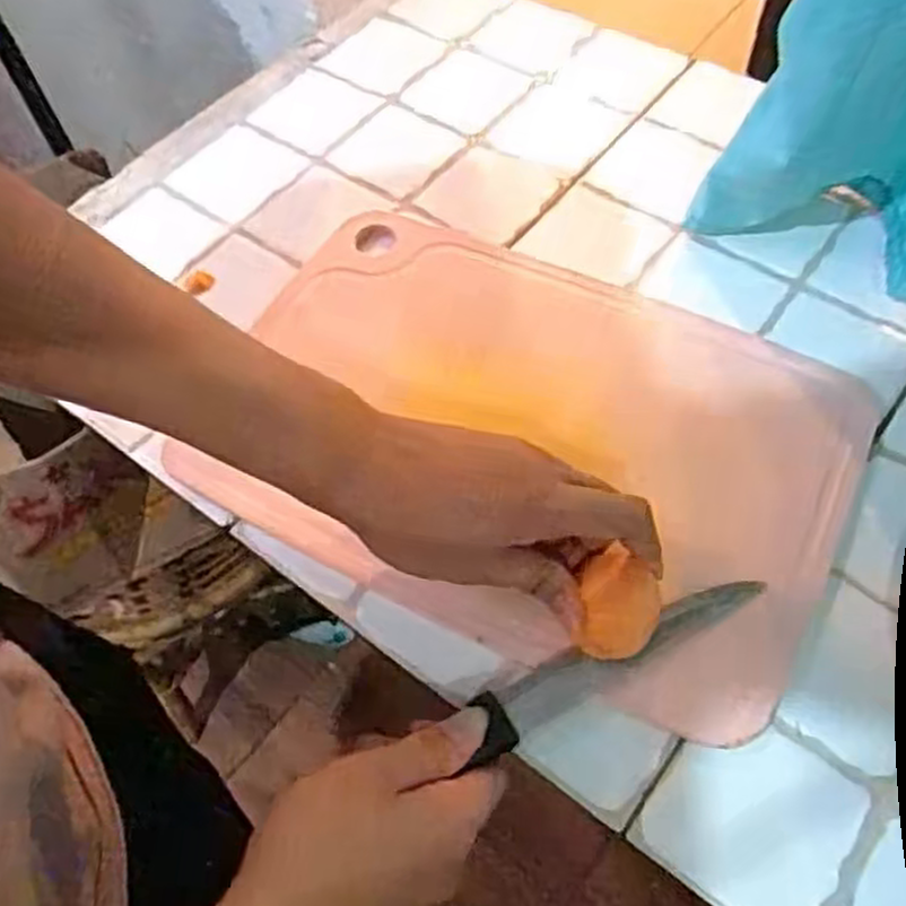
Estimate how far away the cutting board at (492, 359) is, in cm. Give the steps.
Edge pixels: (163, 448), (792, 671)
Physical size: about 37.2 cm
Size in pixels = sqrt((792 - 163)^2 + (671 - 448)^2) = 667 px
Focal length: about 870 px
Depth = focal length * physical size / size in pixels = 870 * 37.2 / 667 = 48.5 cm
